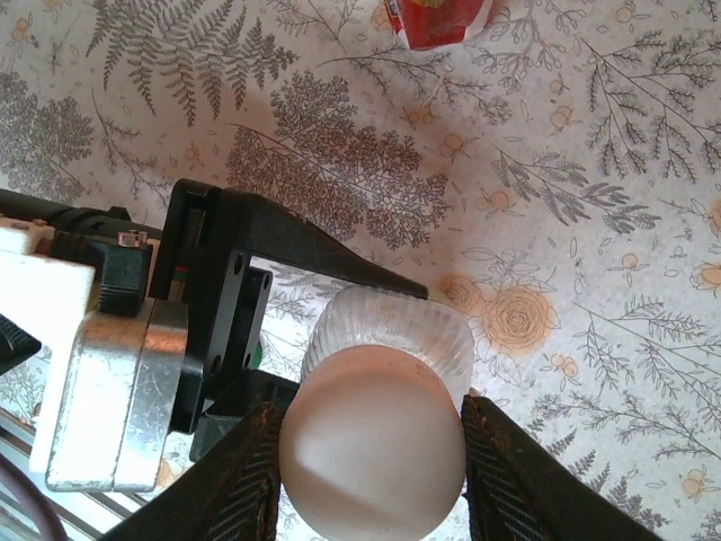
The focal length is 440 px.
Taking depth into account, what's the distance between the spot at (x=678, y=446) and the spot at (x=225, y=383)? [meters] No need to be exact.

0.28

Taking depth into account, what's the distance between the spot at (x=216, y=250) and the spot at (x=3, y=131)? [meters] No need to be exact.

0.30

Taking depth into account, what's the distance between the spot at (x=215, y=306) and the spot at (x=133, y=349)? [meters] No need to be exact.

0.06

